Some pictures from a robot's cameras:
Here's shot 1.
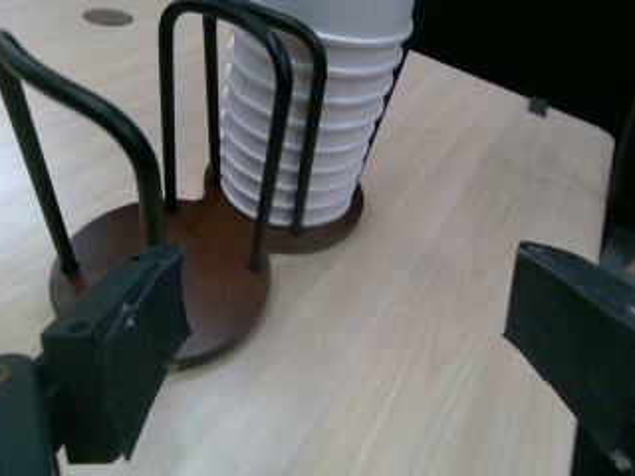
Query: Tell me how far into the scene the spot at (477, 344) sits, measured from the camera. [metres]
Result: 0.243
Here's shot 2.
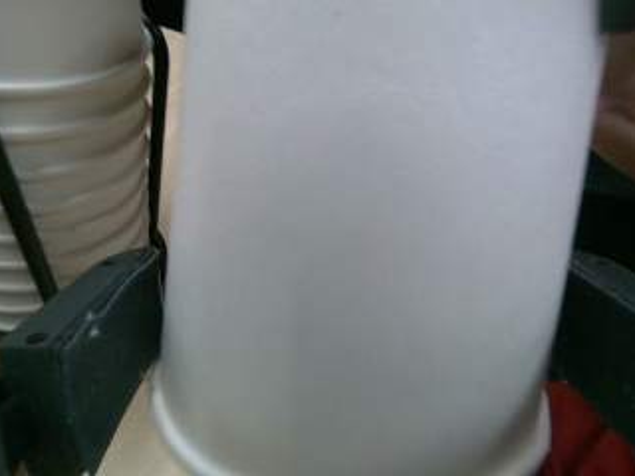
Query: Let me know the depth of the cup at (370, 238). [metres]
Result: 0.052
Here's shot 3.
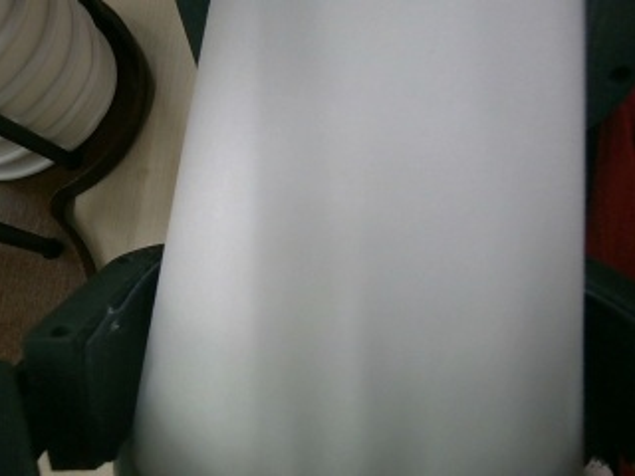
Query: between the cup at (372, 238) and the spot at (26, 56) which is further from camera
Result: spot at (26, 56)
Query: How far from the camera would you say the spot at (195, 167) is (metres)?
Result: 0.060
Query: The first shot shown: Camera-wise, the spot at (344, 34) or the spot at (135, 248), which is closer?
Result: spot at (344, 34)
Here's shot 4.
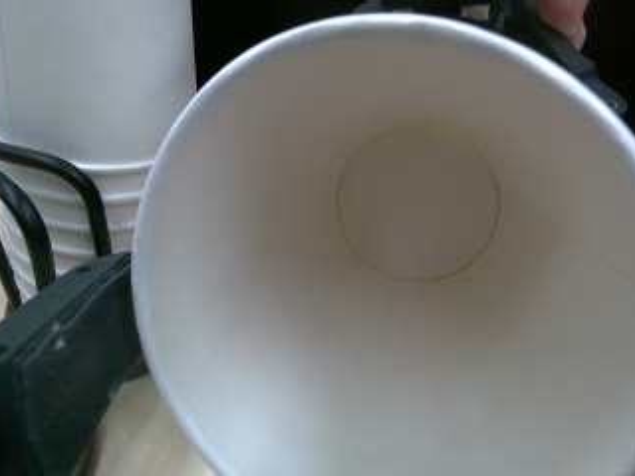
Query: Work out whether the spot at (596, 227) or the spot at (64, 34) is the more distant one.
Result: spot at (64, 34)
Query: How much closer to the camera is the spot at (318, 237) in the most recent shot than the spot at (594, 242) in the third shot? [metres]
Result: 0.048
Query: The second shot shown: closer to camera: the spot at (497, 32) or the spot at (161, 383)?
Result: spot at (497, 32)
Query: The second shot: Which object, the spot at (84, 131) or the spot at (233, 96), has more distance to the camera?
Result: spot at (84, 131)
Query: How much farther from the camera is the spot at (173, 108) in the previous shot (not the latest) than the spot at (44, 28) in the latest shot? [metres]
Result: 0.058
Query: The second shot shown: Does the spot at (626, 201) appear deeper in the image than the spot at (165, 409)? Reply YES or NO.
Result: YES
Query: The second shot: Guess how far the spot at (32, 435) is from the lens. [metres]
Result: 0.060
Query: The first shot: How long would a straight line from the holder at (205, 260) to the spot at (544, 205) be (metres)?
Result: 0.286
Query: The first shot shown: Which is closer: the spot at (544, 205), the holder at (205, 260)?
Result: holder at (205, 260)
